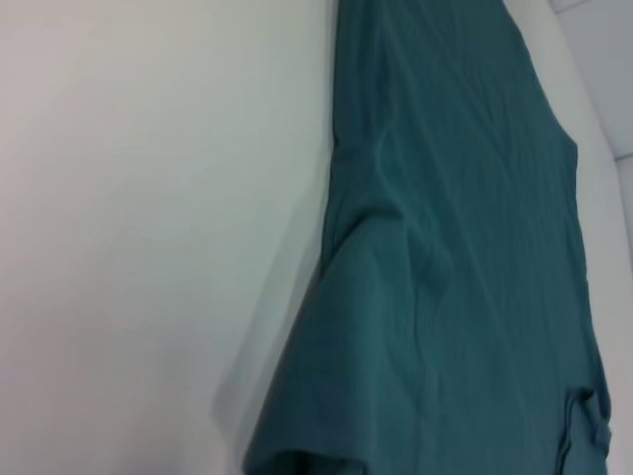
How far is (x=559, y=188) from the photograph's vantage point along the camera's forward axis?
73.7 cm

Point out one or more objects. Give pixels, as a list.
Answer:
- blue shirt [451,247]

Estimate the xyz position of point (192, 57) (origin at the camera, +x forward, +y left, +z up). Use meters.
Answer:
(0.236, 0.047, 0.068)

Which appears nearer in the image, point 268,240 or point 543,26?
point 268,240

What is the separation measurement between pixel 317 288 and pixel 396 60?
192 millimetres

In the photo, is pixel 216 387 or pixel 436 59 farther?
pixel 436 59

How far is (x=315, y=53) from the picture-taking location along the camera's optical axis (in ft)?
1.043

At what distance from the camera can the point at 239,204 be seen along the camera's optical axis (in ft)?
0.784

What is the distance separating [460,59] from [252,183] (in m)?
0.338

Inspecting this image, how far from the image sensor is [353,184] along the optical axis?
0.306m

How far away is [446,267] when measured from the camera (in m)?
0.360

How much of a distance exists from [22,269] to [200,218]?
6.9 centimetres

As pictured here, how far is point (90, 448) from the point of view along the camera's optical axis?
16.5 centimetres

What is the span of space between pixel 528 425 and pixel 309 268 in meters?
0.265

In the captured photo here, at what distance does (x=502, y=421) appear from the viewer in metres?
0.407

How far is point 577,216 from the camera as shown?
0.763 m

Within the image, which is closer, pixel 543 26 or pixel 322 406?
pixel 322 406

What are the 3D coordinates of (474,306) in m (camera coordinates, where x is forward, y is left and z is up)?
(0.413, -0.105, -0.046)
